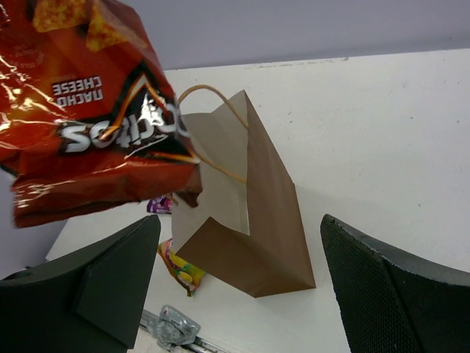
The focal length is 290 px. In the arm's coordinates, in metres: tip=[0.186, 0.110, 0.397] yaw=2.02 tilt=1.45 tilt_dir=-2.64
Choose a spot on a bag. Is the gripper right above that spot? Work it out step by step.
Bag: pixel (224, 243)
Where the gripper would land: (336, 313)
Error right in the picture ≈ -0.078 m
Error up in the picture ≈ 0.044 m
Picture right, in the arm's axes = (cos(yaw), sin(yaw)) = (cos(2.02), sin(2.02)) = (-0.434, 0.901)
Picture up, in the arm's axes = (-sin(yaw), cos(yaw)) = (-0.901, -0.434)
Move = error right · picture right + error up · picture up = -0.078 · (-0.434, 0.901) + 0.044 · (-0.901, -0.434) = (-0.006, -0.089) m
Target = tip + move = (0.186, 0.110) + (-0.006, -0.089) = (0.180, 0.021) m
Distance to move = √((-0.006)² + (-0.089)²) = 0.089 m
Lined up (within 0.02 m)? 0.089 ≥ 0.02, so no
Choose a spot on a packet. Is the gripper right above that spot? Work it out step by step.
Packet: pixel (95, 140)
Where the gripper would land: (336, 313)
Error right in the picture ≈ -0.100 m
Error up in the picture ≈ 0.066 m
Picture right, in the arm's axes = (cos(yaw), sin(yaw)) = (cos(2.02), sin(2.02)) = (-0.434, 0.901)
Picture up, in the arm's axes = (-sin(yaw), cos(yaw)) = (-0.901, -0.434)
Move = error right · picture right + error up · picture up = -0.100 · (-0.434, 0.901) + 0.066 · (-0.901, -0.434) = (-0.016, -0.119) m
Target = tip + move = (0.186, 0.110) + (-0.016, -0.119) = (0.170, -0.009) m
Distance to move = √((-0.016)² + (-0.119)²) = 0.120 m
Lined up (within 0.02 m)? 0.120 ≥ 0.02, so no
